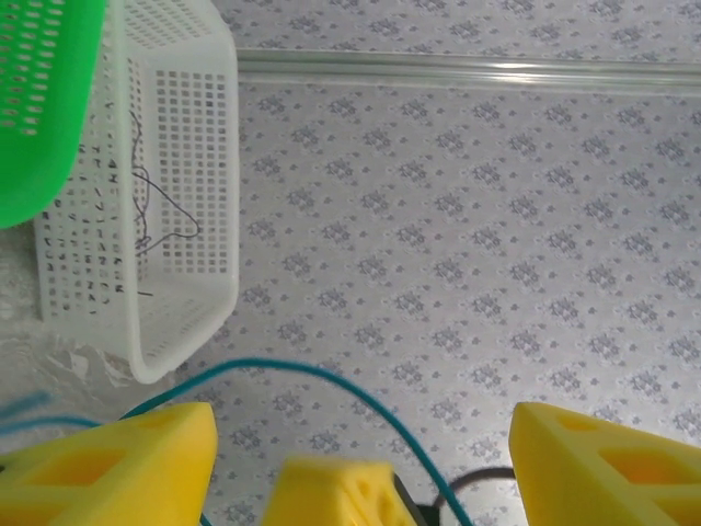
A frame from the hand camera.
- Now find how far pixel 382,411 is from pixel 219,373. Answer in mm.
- roughly 274 mm
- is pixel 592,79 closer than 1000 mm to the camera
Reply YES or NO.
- YES
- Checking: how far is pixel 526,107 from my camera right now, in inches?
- roughly 30.4 in
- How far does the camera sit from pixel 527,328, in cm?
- roughly 71.7 cm
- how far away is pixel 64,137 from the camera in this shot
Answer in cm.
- roughly 25.1 cm
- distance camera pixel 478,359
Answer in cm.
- roughly 71.2 cm
